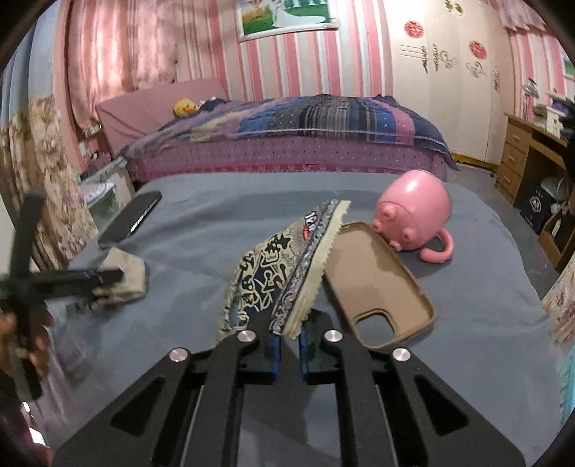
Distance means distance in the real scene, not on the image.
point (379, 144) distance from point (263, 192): 75.5 cm
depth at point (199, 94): 218.0 cm
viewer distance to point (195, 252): 25.4 cm
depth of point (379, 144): 84.0 cm
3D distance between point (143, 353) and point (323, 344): 17.5 cm
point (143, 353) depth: 14.9 cm
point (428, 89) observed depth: 150.3 cm
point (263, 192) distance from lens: 31.3 cm
